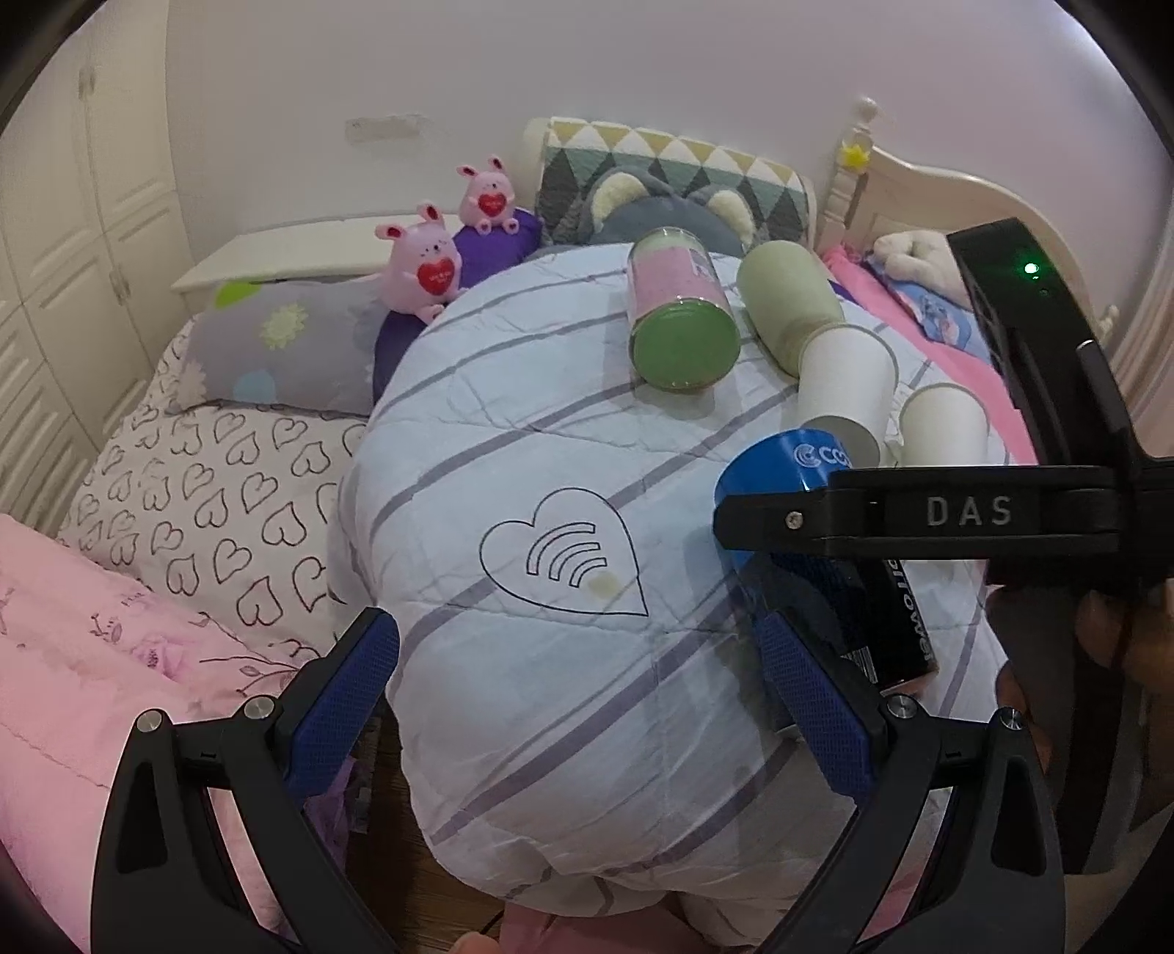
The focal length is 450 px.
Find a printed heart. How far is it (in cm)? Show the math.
Location: (562, 558)
Edges: (479, 544), (634, 553)
Size in the image = sqrt((634 - 479)^2 + (553 - 544)^2) = 155 px
Actual size: about 6.5 cm
Distance from the camera = focal length * actual size / size in the image = 450 * 6.5 / 155 = 18.9 cm
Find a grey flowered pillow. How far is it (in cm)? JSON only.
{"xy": [279, 346], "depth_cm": 75.9}
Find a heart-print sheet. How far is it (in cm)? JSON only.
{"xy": [206, 500], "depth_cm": 63.4}
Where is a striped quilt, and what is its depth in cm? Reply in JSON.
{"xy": [529, 441], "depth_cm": 22.3}
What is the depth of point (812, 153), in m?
0.87
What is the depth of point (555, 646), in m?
0.16
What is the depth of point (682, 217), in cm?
80.0
